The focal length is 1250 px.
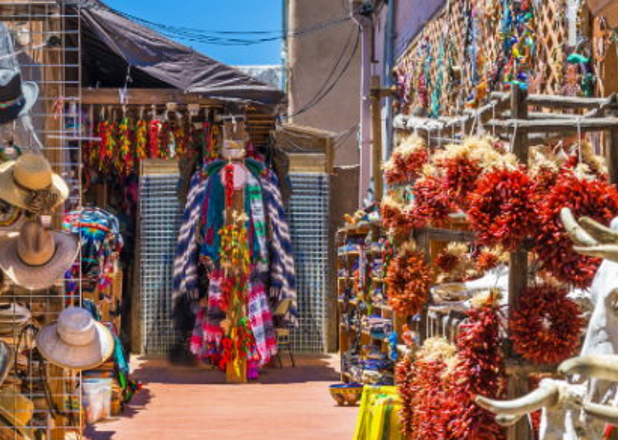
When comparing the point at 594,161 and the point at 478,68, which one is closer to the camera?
the point at 594,161

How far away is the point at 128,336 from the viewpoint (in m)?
17.3

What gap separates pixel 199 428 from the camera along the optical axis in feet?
38.5

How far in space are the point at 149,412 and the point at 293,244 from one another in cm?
468

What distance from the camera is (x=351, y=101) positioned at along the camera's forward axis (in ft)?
75.9

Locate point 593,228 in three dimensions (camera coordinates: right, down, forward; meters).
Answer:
(0.84, 0.03, 3.82)

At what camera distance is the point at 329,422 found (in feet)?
40.0

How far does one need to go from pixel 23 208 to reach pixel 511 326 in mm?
3012

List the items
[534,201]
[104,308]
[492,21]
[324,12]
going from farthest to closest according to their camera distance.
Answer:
1. [324,12]
2. [104,308]
3. [492,21]
4. [534,201]

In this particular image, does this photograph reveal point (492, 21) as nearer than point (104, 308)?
Yes

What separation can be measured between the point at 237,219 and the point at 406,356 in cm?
921

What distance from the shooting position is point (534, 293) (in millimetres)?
5286

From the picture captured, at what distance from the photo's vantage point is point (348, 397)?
43.9 feet

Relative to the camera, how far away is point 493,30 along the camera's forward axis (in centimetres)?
925

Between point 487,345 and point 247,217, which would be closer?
point 487,345

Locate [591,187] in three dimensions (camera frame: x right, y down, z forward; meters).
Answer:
(1.06, -0.12, 4.85)

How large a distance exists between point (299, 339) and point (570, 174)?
12.8 m

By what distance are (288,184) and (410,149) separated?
36.4 ft

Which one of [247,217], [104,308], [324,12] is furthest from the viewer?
[324,12]

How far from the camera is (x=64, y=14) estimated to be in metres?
7.79

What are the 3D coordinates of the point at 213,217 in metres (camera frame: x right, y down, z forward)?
(-1.20, -0.03, 15.74)

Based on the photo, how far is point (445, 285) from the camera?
23.0 ft

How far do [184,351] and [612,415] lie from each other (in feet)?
46.4
